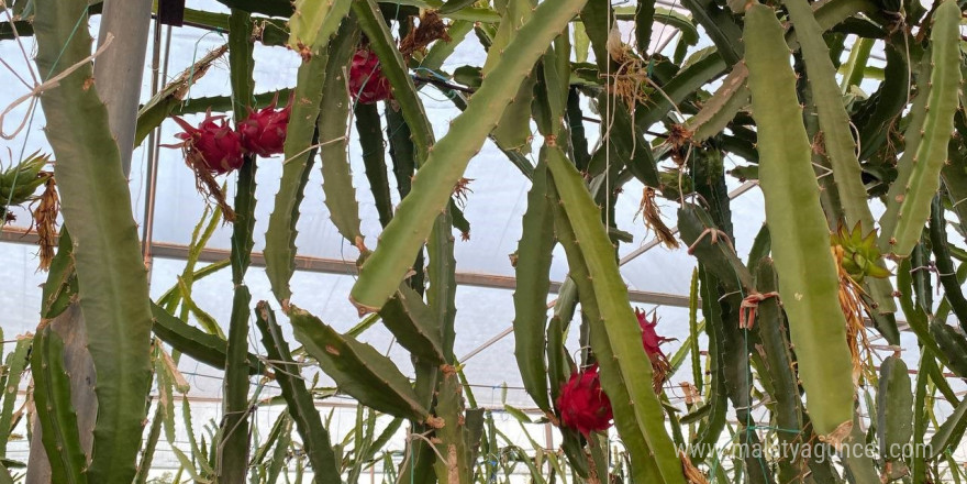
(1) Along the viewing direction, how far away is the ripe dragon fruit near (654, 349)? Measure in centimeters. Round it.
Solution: about 172 centimeters
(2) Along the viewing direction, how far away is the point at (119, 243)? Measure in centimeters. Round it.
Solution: about 141 centimeters
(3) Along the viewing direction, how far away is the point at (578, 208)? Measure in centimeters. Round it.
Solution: about 148 centimeters
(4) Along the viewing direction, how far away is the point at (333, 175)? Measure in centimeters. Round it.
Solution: about 157 centimeters
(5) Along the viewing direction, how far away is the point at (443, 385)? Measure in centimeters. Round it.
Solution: about 156 centimeters
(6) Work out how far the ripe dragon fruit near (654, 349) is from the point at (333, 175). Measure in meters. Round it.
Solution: about 0.49 meters
